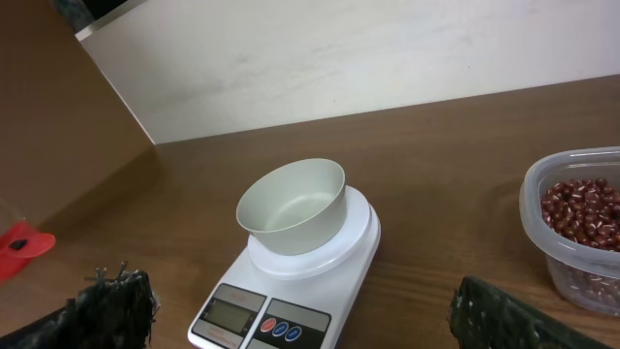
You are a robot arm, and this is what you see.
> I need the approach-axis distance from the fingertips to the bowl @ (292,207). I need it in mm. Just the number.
259
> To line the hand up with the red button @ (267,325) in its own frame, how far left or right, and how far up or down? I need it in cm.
left: 3.6 and down: 16.9
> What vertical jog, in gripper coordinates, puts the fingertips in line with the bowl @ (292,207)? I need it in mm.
down: 125
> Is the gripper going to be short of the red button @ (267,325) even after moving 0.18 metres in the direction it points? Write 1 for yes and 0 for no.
0
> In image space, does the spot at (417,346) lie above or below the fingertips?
below
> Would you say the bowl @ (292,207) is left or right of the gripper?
left
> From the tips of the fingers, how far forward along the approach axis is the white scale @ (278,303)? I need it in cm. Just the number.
14.5
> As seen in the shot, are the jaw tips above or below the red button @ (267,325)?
above
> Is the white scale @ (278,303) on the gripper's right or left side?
left
